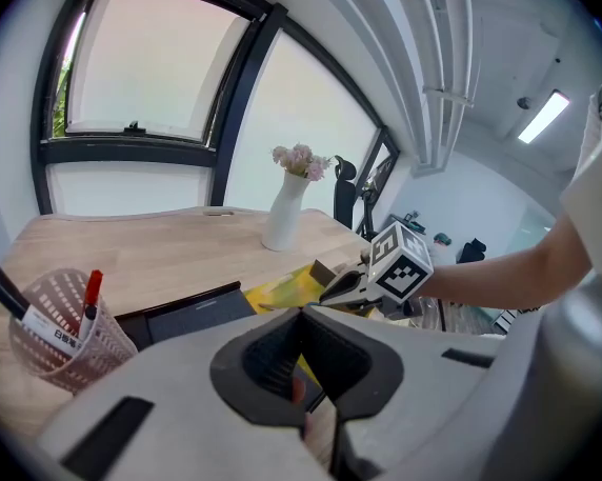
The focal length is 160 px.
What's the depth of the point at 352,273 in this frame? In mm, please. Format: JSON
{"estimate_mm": 292}
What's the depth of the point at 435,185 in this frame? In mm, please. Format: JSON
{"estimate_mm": 2609}
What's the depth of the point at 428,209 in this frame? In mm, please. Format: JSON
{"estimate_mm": 2760}
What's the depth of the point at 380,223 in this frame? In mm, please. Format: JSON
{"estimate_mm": 2692}
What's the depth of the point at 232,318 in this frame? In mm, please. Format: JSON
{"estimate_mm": 206}
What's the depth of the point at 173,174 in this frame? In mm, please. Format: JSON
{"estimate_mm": 638}
